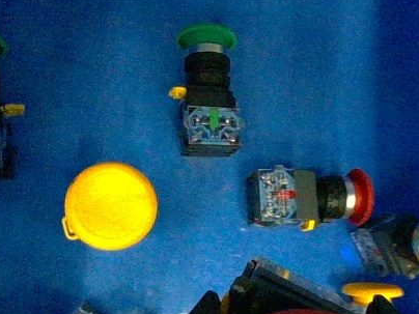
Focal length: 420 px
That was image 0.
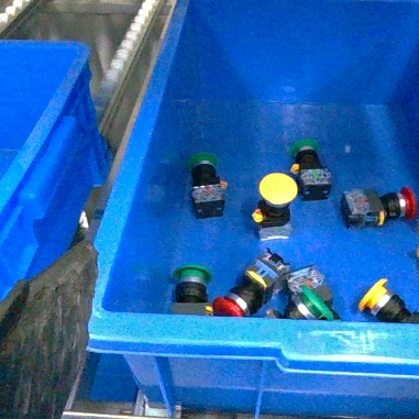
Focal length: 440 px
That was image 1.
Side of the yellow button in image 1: right.
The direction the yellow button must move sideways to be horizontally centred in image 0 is right.
